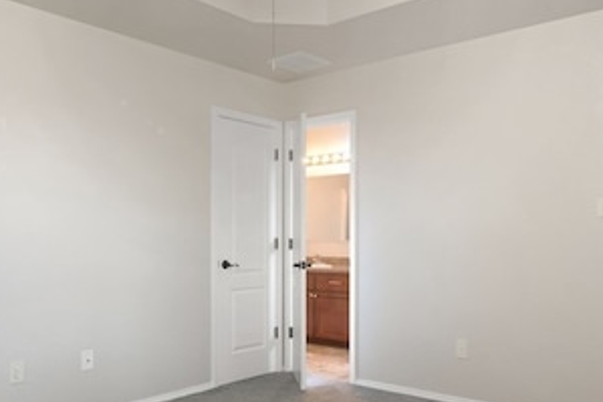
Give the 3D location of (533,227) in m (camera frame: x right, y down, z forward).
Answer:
(1.47, 0.17, 3.75)

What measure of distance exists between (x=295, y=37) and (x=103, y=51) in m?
1.25

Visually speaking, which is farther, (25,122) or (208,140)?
(208,140)

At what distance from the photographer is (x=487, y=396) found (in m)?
3.88

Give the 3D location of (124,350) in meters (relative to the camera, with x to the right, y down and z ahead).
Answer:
(-1.17, 0.99, 4.00)

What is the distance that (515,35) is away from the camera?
154 inches

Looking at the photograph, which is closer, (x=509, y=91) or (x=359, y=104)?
(x=509, y=91)

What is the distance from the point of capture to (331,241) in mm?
7134

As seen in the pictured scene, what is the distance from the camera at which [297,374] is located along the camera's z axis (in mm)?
4841

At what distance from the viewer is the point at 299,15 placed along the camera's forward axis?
398 centimetres

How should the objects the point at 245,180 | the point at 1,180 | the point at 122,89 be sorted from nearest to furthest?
the point at 1,180
the point at 122,89
the point at 245,180

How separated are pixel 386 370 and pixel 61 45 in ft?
10.2

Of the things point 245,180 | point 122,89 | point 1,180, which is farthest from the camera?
point 245,180

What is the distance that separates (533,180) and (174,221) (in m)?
2.47

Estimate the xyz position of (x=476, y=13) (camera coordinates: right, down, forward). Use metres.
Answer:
(1.06, -1.12, 3.69)

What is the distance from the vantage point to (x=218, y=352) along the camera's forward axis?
15.1 feet

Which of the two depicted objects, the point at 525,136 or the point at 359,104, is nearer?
the point at 525,136

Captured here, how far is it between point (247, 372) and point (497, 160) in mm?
2543

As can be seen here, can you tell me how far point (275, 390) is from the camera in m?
4.42

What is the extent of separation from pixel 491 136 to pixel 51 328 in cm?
301

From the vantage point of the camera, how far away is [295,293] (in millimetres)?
5119

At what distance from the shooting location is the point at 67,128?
380 centimetres

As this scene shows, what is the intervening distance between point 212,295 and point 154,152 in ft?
3.77
